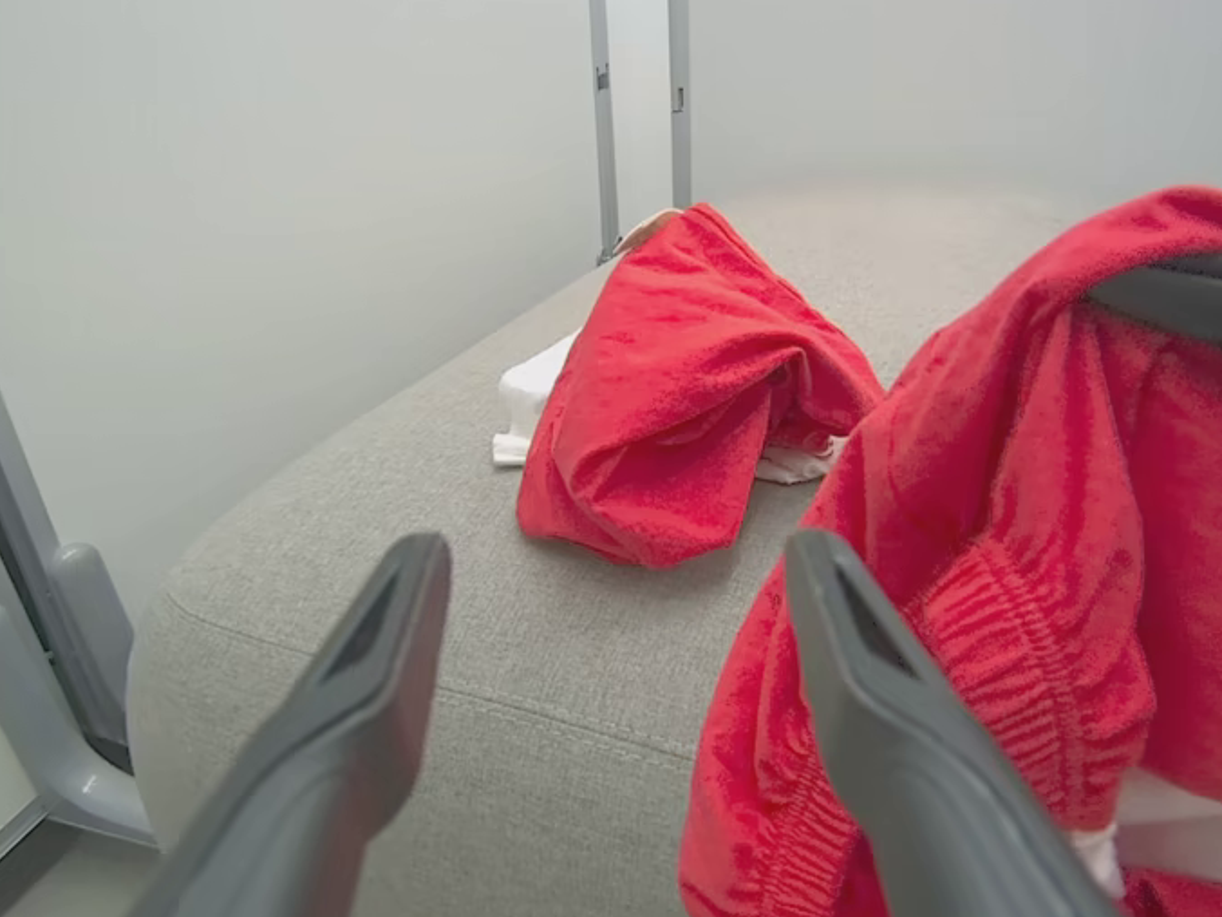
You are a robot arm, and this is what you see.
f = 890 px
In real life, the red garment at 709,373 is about 15.5 centimeters long.
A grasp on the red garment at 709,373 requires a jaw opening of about 10.0 centimeters.
